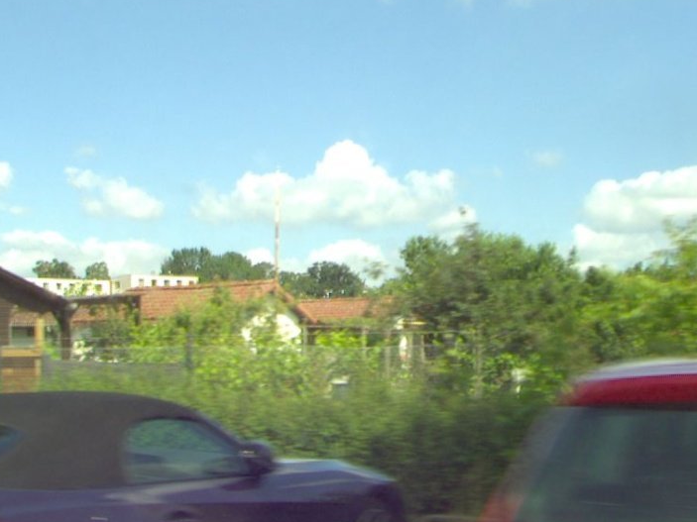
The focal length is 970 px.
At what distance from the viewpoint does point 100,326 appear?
2400cm

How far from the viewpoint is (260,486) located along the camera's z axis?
4.87 meters

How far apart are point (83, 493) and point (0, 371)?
31.2 feet

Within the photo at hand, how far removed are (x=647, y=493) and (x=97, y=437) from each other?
2316 mm

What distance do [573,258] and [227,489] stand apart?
3630 centimetres

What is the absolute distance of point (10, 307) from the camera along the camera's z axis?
18.4 metres

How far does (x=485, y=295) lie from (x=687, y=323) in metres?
5.17

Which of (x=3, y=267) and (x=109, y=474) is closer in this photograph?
(x=109, y=474)

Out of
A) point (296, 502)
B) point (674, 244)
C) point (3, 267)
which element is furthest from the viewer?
point (3, 267)

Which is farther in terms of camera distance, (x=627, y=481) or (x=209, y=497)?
(x=209, y=497)

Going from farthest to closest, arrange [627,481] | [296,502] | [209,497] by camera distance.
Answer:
[296,502]
[209,497]
[627,481]

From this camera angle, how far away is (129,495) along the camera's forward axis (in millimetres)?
4136

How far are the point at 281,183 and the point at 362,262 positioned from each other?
723 cm

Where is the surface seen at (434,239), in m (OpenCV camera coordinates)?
(3.50, -0.82, 41.53)

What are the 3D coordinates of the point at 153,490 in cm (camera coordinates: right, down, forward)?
(-88, 99, 427)

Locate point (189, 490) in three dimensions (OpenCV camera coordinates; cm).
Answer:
(-73, 102, 437)

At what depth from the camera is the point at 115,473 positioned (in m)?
4.14

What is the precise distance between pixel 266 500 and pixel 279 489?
0.17m

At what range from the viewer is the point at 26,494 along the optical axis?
3.74 meters

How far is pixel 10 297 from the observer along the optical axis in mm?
18407

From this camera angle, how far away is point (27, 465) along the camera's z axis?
3933 mm

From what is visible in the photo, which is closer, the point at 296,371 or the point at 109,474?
the point at 109,474

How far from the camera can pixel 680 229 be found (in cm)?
1148
